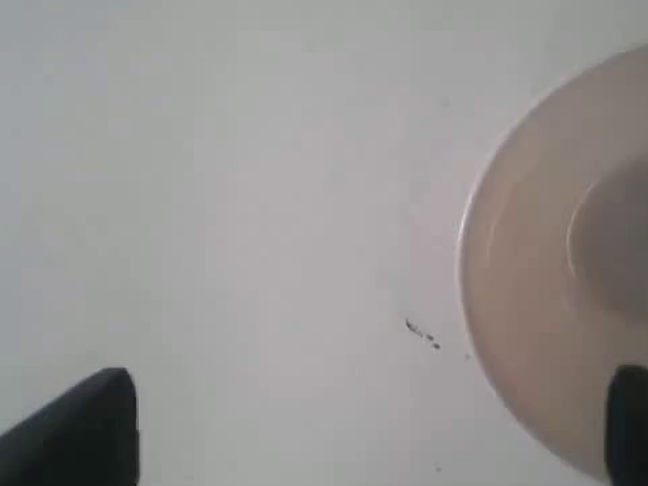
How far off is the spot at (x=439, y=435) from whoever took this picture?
Looks like 22.8 cm.
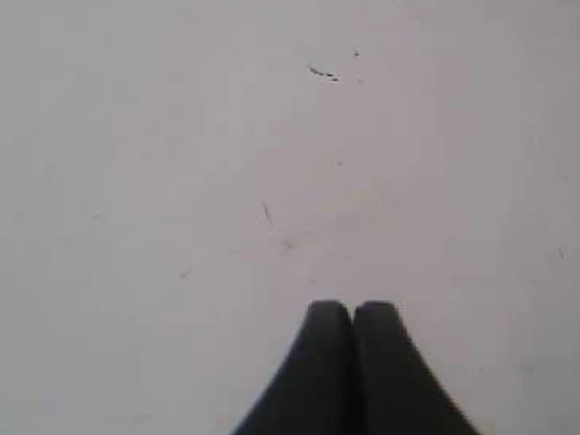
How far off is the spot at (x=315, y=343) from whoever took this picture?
Looks like 10.2 cm.
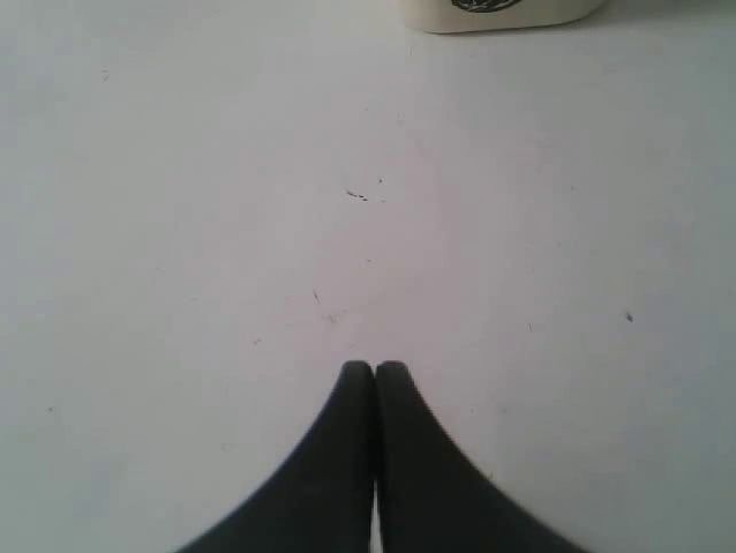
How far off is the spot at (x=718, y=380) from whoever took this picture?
Looks like 21.8 cm.
